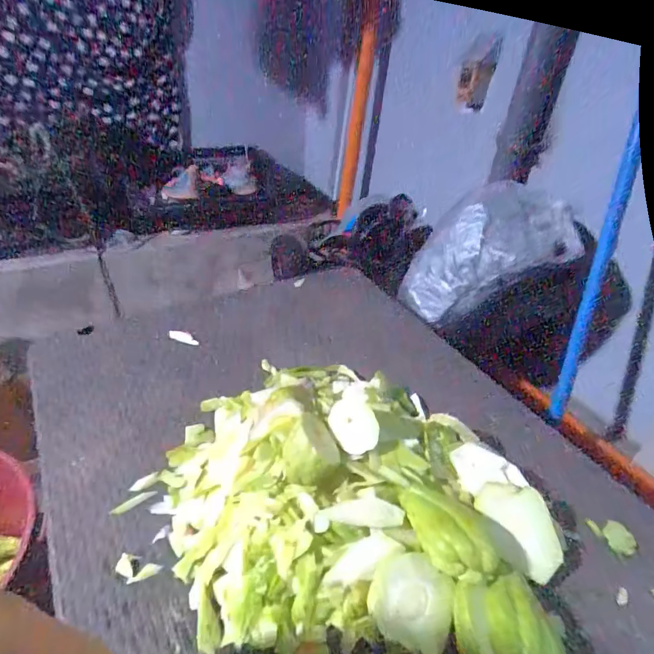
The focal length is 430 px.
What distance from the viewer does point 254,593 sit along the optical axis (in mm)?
484

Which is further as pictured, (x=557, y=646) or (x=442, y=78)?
(x=442, y=78)

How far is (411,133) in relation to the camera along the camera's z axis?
96.8 cm

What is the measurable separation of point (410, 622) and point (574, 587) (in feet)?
0.78

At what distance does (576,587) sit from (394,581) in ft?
0.81

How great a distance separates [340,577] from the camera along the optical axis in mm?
481

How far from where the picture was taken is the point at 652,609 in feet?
1.68

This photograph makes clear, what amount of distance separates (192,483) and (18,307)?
134.0 centimetres

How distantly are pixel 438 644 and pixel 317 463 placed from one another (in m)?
0.22

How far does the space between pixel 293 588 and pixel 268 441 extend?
6.89 inches

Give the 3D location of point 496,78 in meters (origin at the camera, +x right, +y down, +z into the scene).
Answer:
(0.358, -0.526, 0.911)

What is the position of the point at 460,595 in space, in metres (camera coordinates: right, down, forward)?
(0.142, 0.286, 0.459)

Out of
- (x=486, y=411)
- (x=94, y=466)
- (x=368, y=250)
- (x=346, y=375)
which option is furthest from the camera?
(x=368, y=250)

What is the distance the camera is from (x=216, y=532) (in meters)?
0.53

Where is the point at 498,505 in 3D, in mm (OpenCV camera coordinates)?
(222, 230, 555)

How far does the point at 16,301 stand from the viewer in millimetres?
1566

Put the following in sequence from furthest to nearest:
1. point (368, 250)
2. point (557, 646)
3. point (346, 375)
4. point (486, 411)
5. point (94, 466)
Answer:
point (368, 250) > point (486, 411) > point (346, 375) > point (94, 466) > point (557, 646)

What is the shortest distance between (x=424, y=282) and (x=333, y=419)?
1.885ft

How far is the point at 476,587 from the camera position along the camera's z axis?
461 mm

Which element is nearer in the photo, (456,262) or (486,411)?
(456,262)

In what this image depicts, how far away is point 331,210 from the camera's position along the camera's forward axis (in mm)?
1200

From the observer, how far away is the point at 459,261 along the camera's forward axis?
96.5cm

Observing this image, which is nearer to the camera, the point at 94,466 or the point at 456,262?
the point at 94,466
